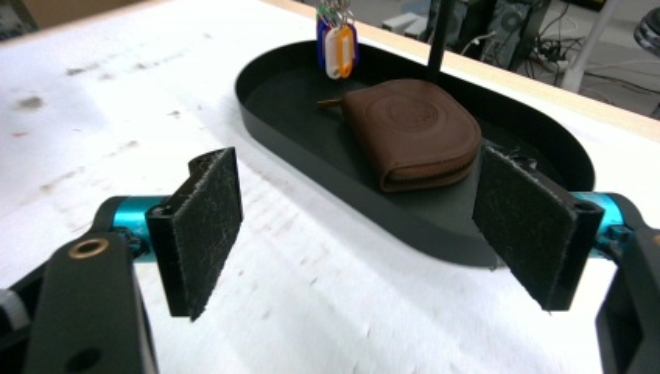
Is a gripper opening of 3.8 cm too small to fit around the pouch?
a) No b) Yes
b
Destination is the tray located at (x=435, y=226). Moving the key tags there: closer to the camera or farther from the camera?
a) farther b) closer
b
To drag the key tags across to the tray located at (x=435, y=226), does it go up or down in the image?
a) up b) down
b
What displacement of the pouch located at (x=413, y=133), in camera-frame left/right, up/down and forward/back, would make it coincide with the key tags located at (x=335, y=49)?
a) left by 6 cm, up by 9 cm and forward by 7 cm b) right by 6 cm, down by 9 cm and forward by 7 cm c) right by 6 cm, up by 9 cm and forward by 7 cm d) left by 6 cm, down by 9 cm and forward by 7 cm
a
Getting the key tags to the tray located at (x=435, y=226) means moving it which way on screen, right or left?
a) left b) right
b
